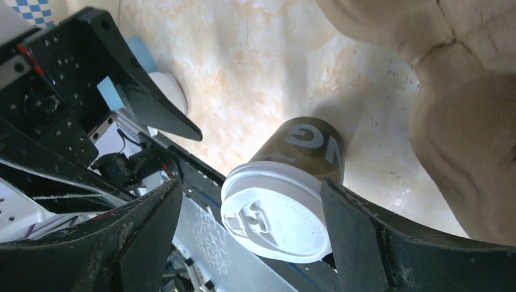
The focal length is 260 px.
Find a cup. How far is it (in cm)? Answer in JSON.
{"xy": [271, 209], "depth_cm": 16.9}
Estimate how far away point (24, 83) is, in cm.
17.4
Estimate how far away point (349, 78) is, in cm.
20.3
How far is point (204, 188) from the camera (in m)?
0.534
